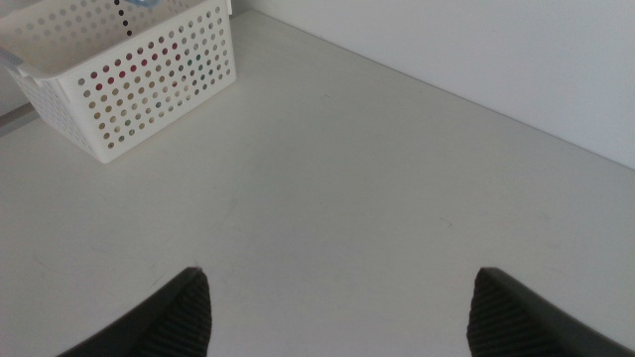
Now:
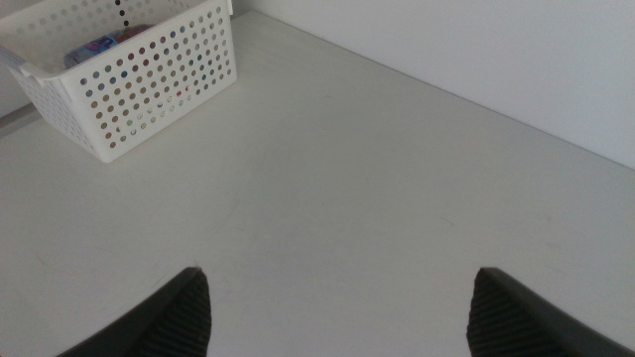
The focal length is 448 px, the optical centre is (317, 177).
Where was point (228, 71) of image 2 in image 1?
[227, 71]
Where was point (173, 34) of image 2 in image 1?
[171, 34]
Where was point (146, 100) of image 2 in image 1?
[144, 100]
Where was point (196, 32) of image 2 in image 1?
[195, 32]
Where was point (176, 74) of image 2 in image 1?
[174, 74]
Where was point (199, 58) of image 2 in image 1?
[198, 57]
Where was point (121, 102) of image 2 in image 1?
[119, 102]
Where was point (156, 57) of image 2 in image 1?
[154, 56]
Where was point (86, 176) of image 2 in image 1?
[85, 176]
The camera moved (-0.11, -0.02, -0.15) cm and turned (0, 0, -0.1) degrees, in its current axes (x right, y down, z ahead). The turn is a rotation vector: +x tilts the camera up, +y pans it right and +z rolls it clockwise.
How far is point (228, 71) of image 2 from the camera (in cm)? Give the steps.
In image 1: (227, 71)
Lens distortion: small
With the camera's turn undone = (227, 71) rotated by (0, 0, 0.1) degrees = (227, 71)
Disparity in x = 227 - 228 = -1 px, too small to triangulate
Depth: about 68.5 cm
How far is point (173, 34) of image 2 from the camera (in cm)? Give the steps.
In image 1: (171, 34)
Lens distortion: small
With the camera's turn undone = (171, 34) rotated by (0, 0, 0.1) degrees = (171, 34)
Disparity in x = 171 - 173 = -2 px, too small to triangulate
Depth: about 55.2 cm
